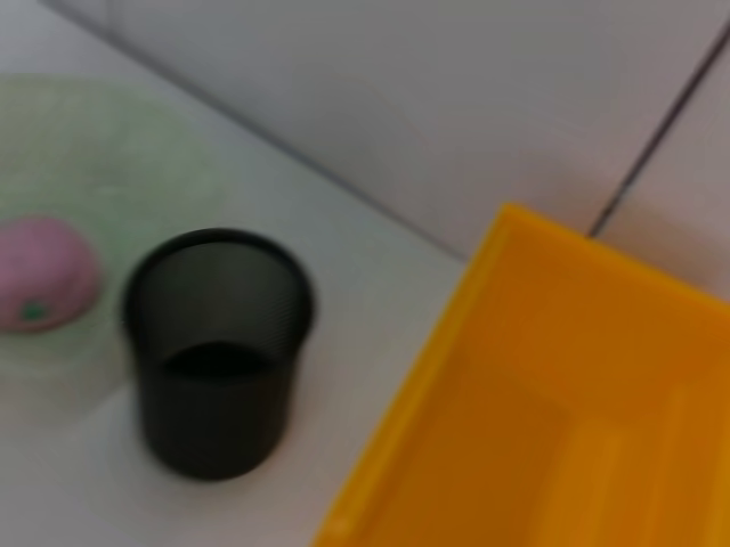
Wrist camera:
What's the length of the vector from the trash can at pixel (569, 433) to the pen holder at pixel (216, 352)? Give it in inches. 8.3
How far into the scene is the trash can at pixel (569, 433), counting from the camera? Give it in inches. 16.1
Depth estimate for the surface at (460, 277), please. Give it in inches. 18.7
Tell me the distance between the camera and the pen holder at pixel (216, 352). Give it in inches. 15.5
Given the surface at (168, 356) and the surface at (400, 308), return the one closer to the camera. surface at (168, 356)
